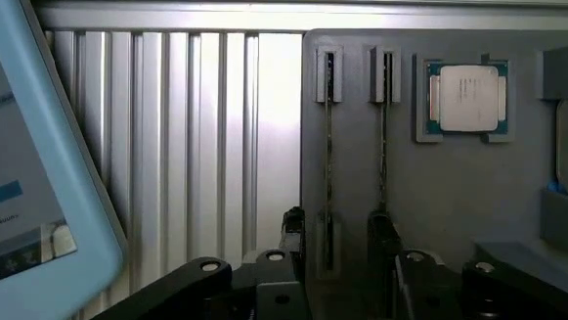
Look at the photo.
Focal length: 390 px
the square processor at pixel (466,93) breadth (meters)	0.050
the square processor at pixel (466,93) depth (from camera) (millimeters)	243
